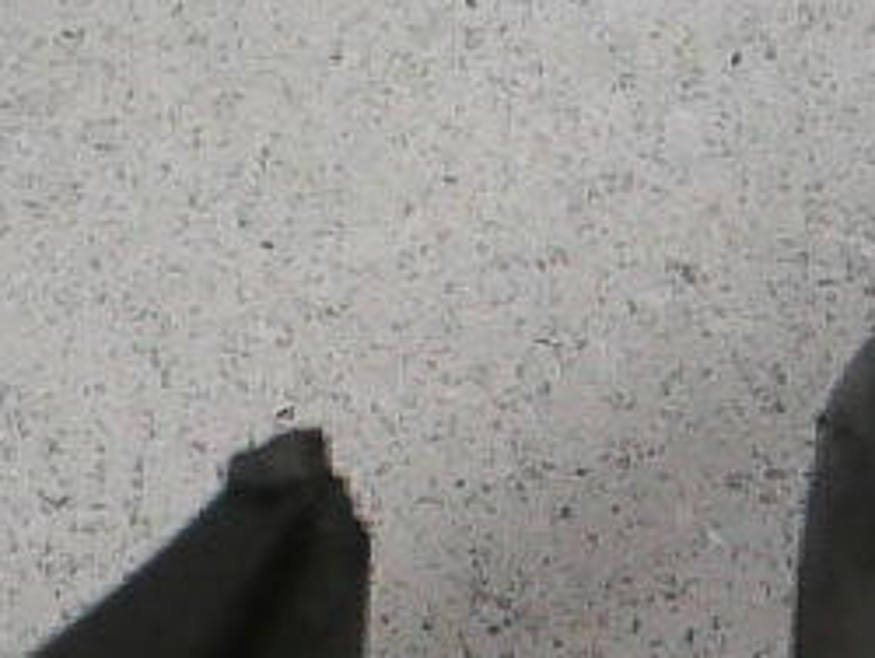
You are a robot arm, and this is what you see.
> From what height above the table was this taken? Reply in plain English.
The camera is at 348 millimeters.
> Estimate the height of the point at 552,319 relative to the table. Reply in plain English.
It's 0 millimeters up.
